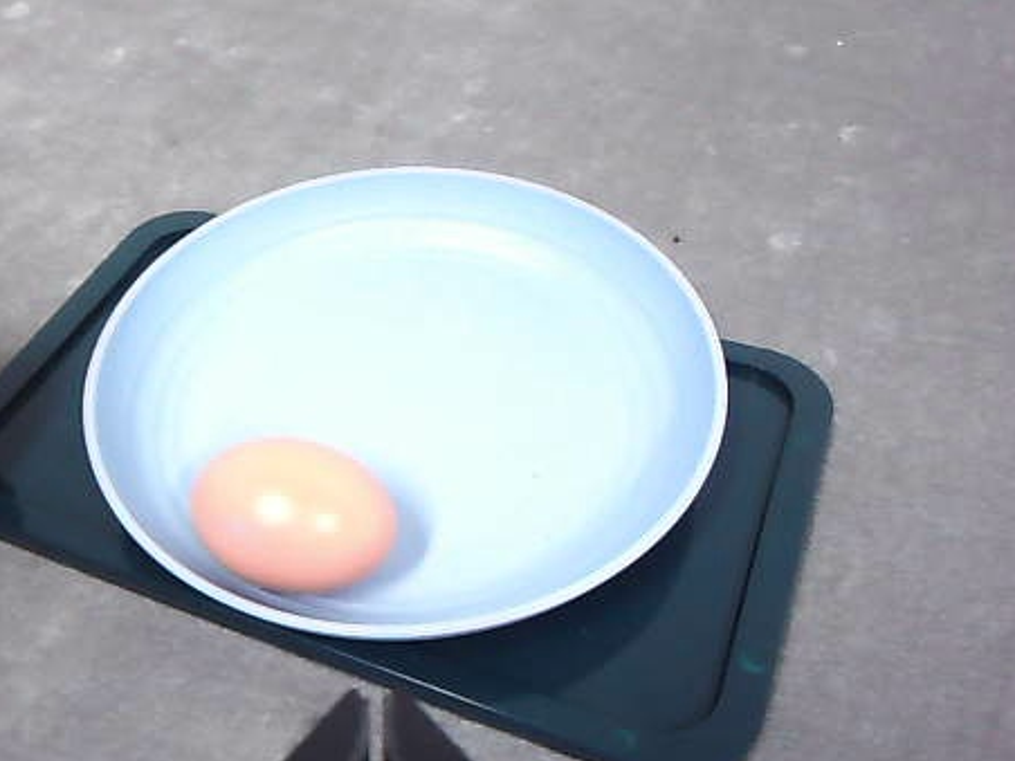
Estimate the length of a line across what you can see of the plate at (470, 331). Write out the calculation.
True span ≈ 19.4 cm
Edge pixels: (84, 404), (724, 404)
Span in pixels = 724 - 84 = 640 px
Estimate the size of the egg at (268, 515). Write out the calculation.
True span ≈ 5.6 cm
Edge pixels: (191, 515), (396, 515)
Span in pixels = 396 - 191 = 205 px
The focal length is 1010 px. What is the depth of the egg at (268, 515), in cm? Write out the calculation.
Distance = focal length · true span / span in pixels = 1010 · 5.6 / 205 = 27.6 cm
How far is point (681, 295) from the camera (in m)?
0.330
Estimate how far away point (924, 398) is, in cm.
34.4
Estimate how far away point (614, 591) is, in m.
0.295
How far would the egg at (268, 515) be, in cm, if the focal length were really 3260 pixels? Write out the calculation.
Distance = focal length · true span / span in pixels = 3260 · 5.6 / 205 = 89.1 cm
